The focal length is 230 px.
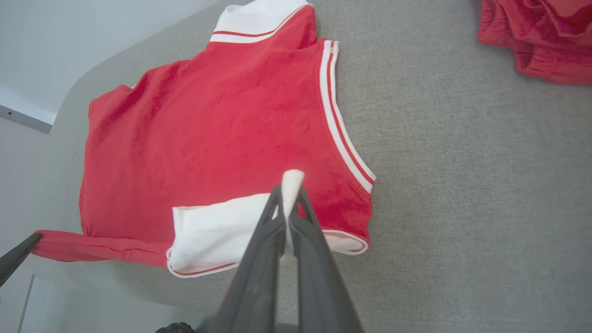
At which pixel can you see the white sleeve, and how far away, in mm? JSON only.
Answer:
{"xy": [218, 231], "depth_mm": 137}

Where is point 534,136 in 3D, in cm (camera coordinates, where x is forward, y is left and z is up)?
(16.5, -18.1, 3.6)

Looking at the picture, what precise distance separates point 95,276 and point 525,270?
0.475m

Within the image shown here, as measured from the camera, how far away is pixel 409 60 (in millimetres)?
210

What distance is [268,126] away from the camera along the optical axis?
24.1 cm

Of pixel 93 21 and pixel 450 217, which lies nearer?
pixel 450 217

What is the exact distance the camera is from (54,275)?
0.336 metres

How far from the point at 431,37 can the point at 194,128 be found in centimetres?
27.2

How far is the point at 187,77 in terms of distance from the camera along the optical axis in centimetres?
31.0

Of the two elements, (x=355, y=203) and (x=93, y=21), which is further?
(x=93, y=21)

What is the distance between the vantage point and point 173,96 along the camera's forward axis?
312 millimetres

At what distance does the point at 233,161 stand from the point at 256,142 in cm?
3.4

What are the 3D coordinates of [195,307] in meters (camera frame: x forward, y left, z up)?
(0.245, 0.111, -0.137)

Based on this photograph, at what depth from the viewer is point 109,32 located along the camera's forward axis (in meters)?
0.587

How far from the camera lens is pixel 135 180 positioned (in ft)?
0.977

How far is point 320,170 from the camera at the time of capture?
0.699 ft

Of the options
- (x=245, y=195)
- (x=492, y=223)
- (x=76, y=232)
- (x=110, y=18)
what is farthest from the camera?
(x=110, y=18)

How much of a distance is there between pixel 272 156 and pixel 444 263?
0.577ft
